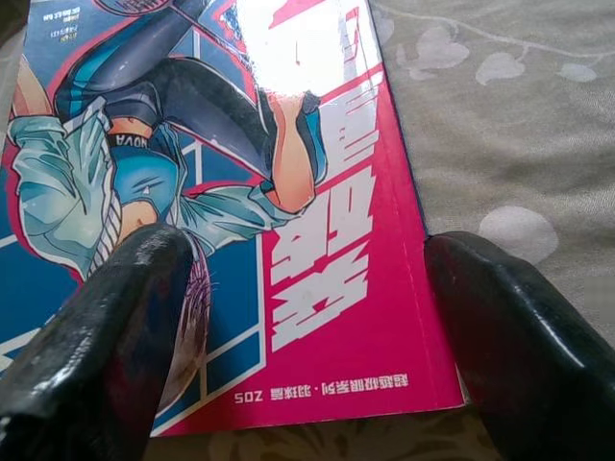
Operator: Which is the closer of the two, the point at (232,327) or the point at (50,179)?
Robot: point at (232,327)
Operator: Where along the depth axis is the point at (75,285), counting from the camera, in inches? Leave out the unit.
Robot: 4.5
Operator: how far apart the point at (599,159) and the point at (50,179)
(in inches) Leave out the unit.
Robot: 6.7
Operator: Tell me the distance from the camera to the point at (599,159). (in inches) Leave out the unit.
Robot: 4.2
